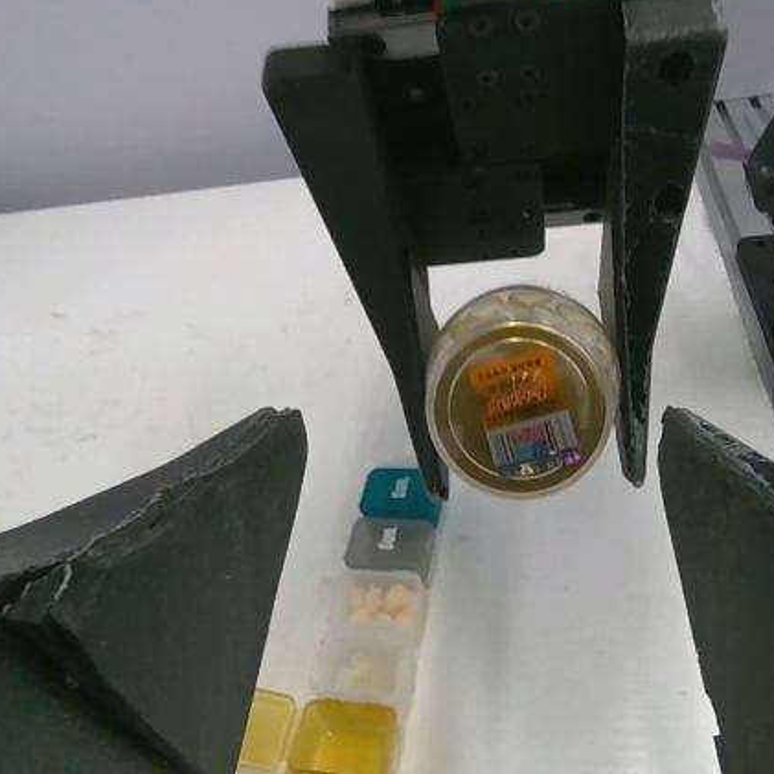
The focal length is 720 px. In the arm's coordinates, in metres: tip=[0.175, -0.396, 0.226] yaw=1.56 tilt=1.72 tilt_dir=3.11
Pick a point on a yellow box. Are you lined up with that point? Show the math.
Yellow box: pixel (274, 710)
Where the gripper would land, going straight down: (481, 444)
Error right in the image ≈ -0.114 m
Error up in the image ≈ 0.018 m (measured parallel to the ground, though from here the point appears below the landing spot)
Image right, in the arm's axes = (cos(yaw), sin(yaw)) = (cos(1.56), sin(1.56)) = (0.011, 1.000)
Image up, in the arm's axes = (-sin(yaw), cos(yaw)) = (-1.000, 0.011)
Move = error right * image right + error up * image up = -0.114 * (0.011, 1.000) + 0.018 * (-1.000, 0.011) = (-0.019, -0.114) m
Goal = tip + move = (0.175, -0.396) + (-0.019, -0.114) = (0.156, -0.510) m
Length of the move = sqrt((-0.019)^2 + (-0.114)^2) = 0.116 m
Lined up (within 0.02 m)? 0.116 >= 0.02, so no
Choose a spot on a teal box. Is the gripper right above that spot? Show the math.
Teal box: pixel (396, 493)
Where the gripper would land, going straight down: (481, 444)
Error right in the image ≈ -0.071 m
Error up in the image ≈ 0.117 m (measured parallel to the ground, though from here the point appears below the landing spot)
Image right, in the arm's axes = (cos(yaw), sin(yaw)) = (cos(1.56), sin(1.56)) = (0.011, 1.000)
Image up, in the arm's axes = (-sin(yaw), cos(yaw)) = (-1.000, 0.011)
Move = error right * image right + error up * image up = -0.071 * (0.011, 1.000) + 0.117 * (-1.000, 0.011) = (-0.118, -0.070) m
Goal = tip + move = (0.175, -0.396) + (-0.118, -0.070) = (0.057, -0.466) m
Length of the move = sqrt((-0.118)^2 + (-0.070)^2) = 0.137 m
Lined up (within 0.02 m)? 0.137 >= 0.02, so no
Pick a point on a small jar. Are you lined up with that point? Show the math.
Small jar: pixel (523, 364)
Where the gripper would land, going straight down: (481, 444)
Error right in the image ≈ 0.011 m
Error up in the image ≈ 0.011 m
Image right, in the arm's axes = (cos(yaw), sin(yaw)) = (cos(1.56), sin(1.56)) = (0.011, 1.000)
Image up, in the arm's axes = (-sin(yaw), cos(yaw)) = (-1.000, 0.011)
Move = error right * image right + error up * image up = 0.011 * (0.011, 1.000) + 0.011 * (-1.000, 0.011) = (-0.011, 0.011) m
Goal = tip + move = (0.175, -0.396) + (-0.011, 0.011) = (0.164, -0.385) m
Length of the move = sqrt((-0.011)^2 + 0.011^2) = 0.016 m
Lined up (within 0.02 m)? 0.016 < 0.02, so yes
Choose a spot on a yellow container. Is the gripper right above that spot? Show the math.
Yellow container: pixel (342, 738)
Where the gripper would land, going straight down: (481, 444)
Error right in the image ≈ -0.084 m
Error up in the image ≈ 0.007 m (measured parallel to the ground, though from here the point appears below the landing spot)
Image right, in the arm's axes = (cos(yaw), sin(yaw)) = (cos(1.56), sin(1.56)) = (0.011, 1.000)
Image up, in the arm's axes = (-sin(yaw), cos(yaw)) = (-1.000, 0.011)
Move = error right * image right + error up * image up = -0.084 * (0.011, 1.000) + 0.007 * (-1.000, 0.011) = (-0.008, -0.084) m
Goal = tip + move = (0.175, -0.396) + (-0.008, -0.084) = (0.167, -0.480) m
Length of the move = sqrt((-0.008)^2 + (-0.084)^2) = 0.084 m
Lined up (within 0.02 m)? 0.084 >= 0.02, so no
